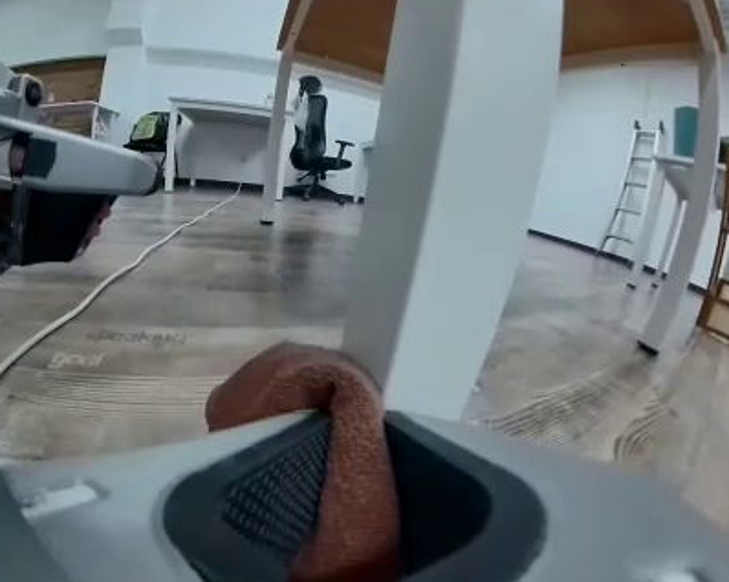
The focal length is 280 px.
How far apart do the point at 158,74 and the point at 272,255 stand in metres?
3.06

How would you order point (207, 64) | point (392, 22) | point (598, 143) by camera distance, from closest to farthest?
point (392, 22), point (207, 64), point (598, 143)

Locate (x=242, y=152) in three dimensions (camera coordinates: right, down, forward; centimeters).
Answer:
(-129.7, -146.4, 260.4)

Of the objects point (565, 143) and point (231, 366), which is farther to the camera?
point (565, 143)

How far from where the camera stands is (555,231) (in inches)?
144.33

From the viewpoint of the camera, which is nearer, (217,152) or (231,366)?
(231,366)

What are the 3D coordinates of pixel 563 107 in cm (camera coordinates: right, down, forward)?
(306.7, -278.4, 321.8)

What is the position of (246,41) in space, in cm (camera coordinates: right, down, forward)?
(-119.0, -251.1, 206.2)

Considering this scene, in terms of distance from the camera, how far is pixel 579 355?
39.1 centimetres

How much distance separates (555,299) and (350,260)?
1.919 feet

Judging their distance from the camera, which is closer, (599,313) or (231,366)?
(231,366)

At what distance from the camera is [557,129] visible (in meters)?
3.38

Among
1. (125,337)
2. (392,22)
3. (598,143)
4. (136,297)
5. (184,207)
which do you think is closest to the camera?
(125,337)

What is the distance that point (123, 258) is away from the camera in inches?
17.89

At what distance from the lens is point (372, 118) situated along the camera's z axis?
9.554 feet

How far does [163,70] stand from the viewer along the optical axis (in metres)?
1.94

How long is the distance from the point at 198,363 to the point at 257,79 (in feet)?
10.59

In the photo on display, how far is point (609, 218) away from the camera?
2.90 meters

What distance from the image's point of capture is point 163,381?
0.21 meters

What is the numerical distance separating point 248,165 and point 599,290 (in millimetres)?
3118

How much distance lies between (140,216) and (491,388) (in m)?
1.18

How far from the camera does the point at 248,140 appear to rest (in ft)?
8.41

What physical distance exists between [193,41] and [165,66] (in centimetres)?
38.2
